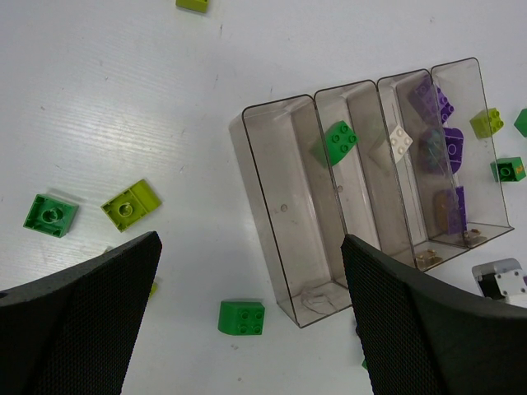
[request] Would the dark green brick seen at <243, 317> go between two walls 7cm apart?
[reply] Yes.
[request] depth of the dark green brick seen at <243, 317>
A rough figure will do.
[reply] 35cm.
